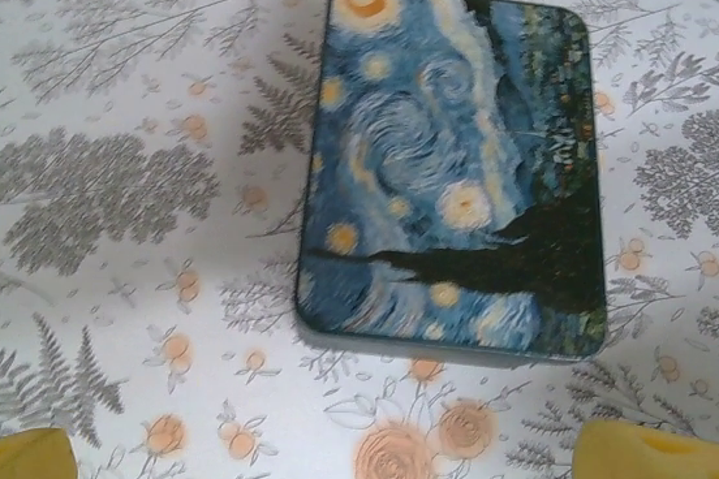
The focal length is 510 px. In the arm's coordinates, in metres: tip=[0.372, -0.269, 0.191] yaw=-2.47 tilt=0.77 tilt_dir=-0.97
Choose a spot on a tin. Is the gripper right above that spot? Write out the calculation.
Tin: at (455, 171)
Spot straight below the gripper: (302, 436)
Offset right in the picture ≈ 0.064 m
Offset up in the picture ≈ 0.108 m
Picture right, in the arm's axes = (cos(yaw), sin(yaw)) = (cos(-2.47), sin(-2.47)) = (-0.783, -0.622)
Picture up, in the arm's axes = (-sin(yaw), cos(yaw)) = (0.622, -0.783)
Move = offset right * picture right + offset up * picture up = 0.064 * (-0.783, -0.622) + 0.108 * (0.622, -0.783) = (0.017, -0.124) m
New position = tip + move = (0.372, -0.269) + (0.017, -0.124) = (0.389, -0.393) m
Distance to move = sqrt(0.017^2 + (-0.124)^2) = 0.125 m
Lined up (within 0.02 m)? 0.125 >= 0.02, so no
